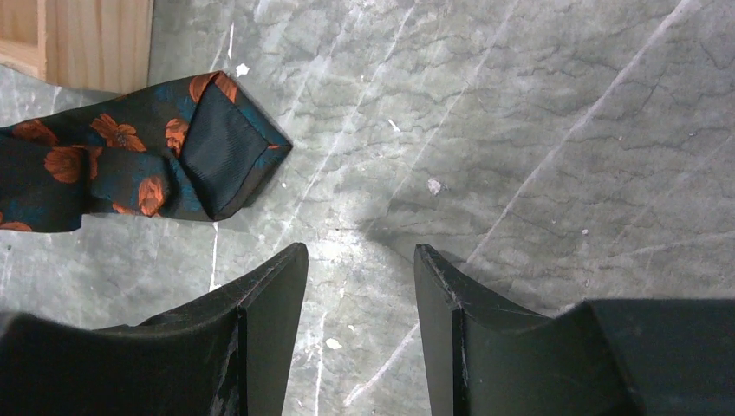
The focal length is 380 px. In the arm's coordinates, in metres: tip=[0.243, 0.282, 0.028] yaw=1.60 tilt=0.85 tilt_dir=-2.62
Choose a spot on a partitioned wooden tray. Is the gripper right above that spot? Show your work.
Partitioned wooden tray: at (74, 42)
Where the gripper would land: (380, 243)
Error right in the image: about -0.141 m
Error up in the image: about 0.091 m
Image right, in the arm's axes = (cos(yaw), sin(yaw)) = (cos(1.60), sin(1.60)) = (-0.029, 1.000)
Image up, in the arm's axes = (-sin(yaw), cos(yaw)) = (-1.000, -0.029)
Move = error right * image right + error up * image up = -0.141 * (-0.029, 1.000) + 0.091 * (-1.000, -0.029) = (-0.087, -0.144) m
Goal = tip + move = (0.243, 0.282) + (-0.087, -0.144) = (0.156, 0.138) m
Length of the move = sqrt((-0.087)^2 + (-0.144)^2) = 0.168 m
Lined up (within 0.02 m)? 0.168 >= 0.02, so no
